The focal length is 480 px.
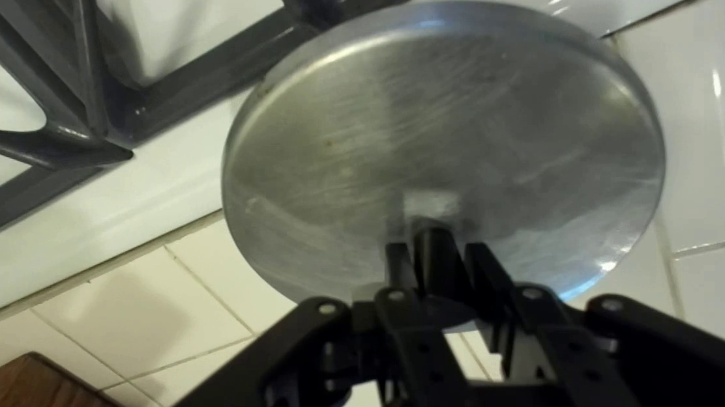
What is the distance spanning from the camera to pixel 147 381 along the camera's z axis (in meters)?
0.326

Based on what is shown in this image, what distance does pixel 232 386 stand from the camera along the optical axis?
0.092 m

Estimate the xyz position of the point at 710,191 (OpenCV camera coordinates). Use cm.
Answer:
(15.3, -0.5, 21.5)

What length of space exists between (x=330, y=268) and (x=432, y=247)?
1.71 inches

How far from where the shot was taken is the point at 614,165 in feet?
0.491

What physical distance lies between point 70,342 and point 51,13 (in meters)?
0.212

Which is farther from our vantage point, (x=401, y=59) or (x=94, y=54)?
(x=94, y=54)

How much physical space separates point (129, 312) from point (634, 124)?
0.279 meters

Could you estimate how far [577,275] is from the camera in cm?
17.9

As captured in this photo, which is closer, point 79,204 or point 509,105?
point 509,105

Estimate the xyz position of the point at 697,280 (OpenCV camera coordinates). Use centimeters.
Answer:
(16.9, 3.9, 24.4)

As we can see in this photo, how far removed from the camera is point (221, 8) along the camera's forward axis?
204 mm

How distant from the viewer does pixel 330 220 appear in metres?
0.166

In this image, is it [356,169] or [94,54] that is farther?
[94,54]

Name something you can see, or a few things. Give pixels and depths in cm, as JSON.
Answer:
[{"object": "round silver metal lid", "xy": [454, 122], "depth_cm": 14.0}, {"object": "black knob", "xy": [440, 236], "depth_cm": 16.2}]

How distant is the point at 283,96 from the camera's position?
136 millimetres

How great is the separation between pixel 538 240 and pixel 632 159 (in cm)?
3.9

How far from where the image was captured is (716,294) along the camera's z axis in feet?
0.814
